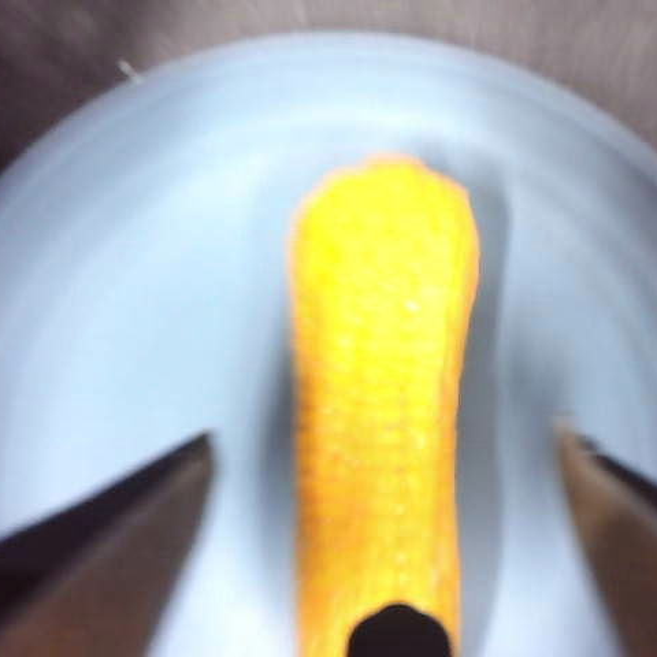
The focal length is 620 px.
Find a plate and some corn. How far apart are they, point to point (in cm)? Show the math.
Plate: at (106, 315), depth ~ 16.0 cm
Corn: at (381, 453), depth ~ 11.6 cm
Offset across the image ~ 7.6 cm
Depth offset = 16.0 - 11.6 = 4.4 cm
Distance = sqrt(offset across the image**2 + depth offset**2) = sqrt(7.6**2 + 4.4**2) = 8.8 cm
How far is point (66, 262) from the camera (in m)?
0.156
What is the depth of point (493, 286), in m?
0.152
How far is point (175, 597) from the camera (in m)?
0.064
